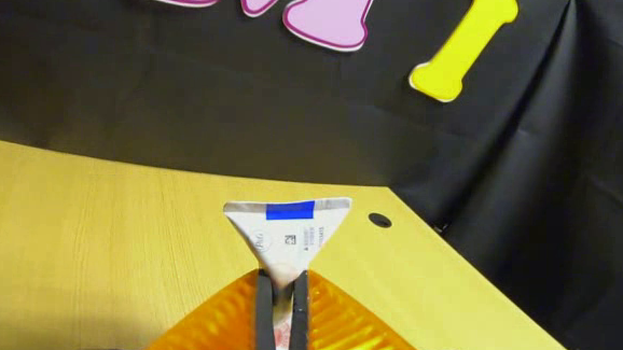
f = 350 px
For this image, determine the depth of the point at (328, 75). 51.4 centimeters
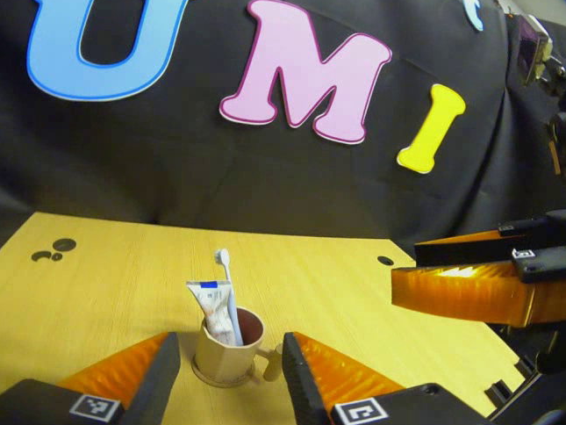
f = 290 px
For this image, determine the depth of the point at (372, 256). 76.9 centimeters
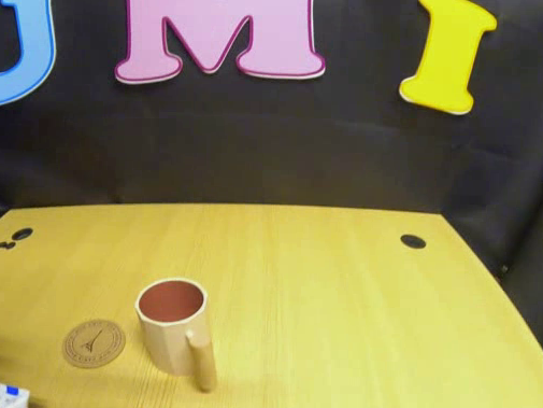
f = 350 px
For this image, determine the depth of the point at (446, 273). 51.7 centimeters
